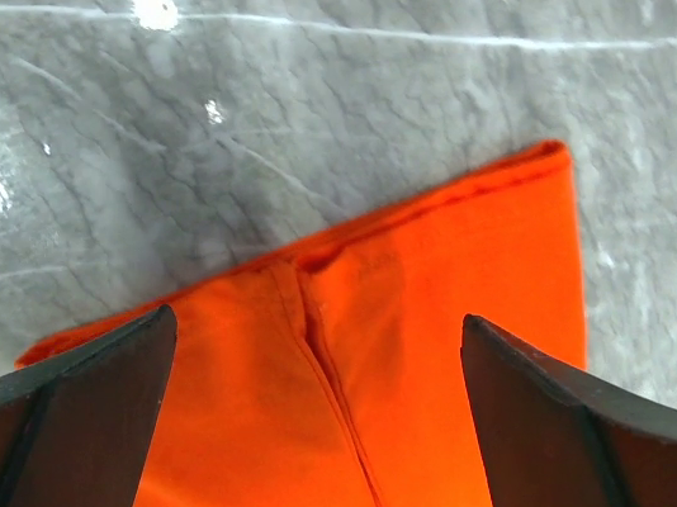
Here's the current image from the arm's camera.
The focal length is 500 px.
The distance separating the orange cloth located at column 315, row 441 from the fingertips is 0.086 meters.
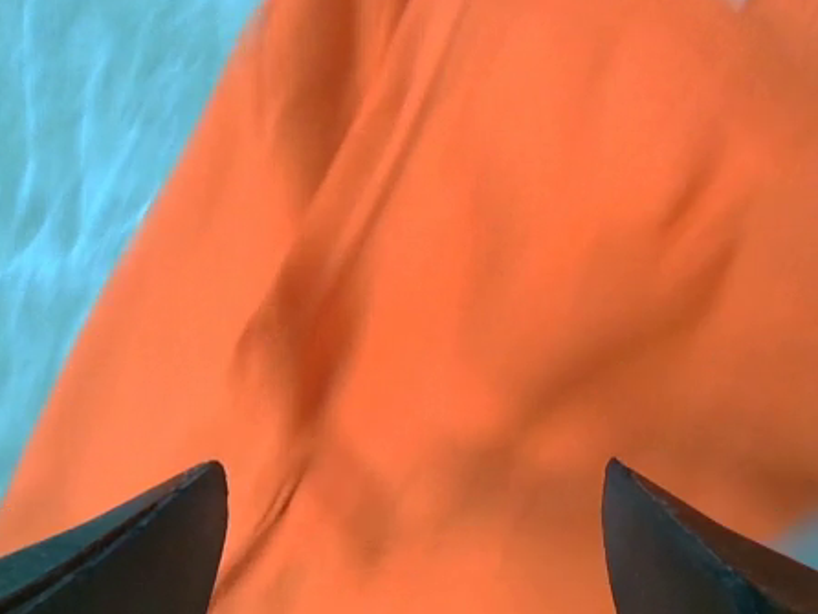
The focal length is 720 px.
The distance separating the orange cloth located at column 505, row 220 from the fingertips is 0.096 meters.
